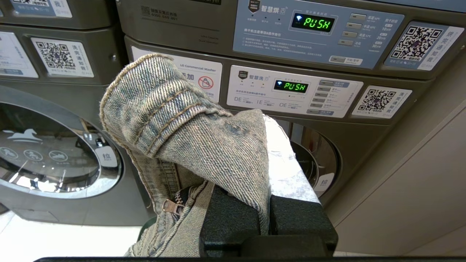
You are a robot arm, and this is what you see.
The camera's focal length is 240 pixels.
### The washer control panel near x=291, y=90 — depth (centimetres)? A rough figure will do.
roughly 52 centimetres

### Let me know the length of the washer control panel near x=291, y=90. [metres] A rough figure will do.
roughly 0.28 metres

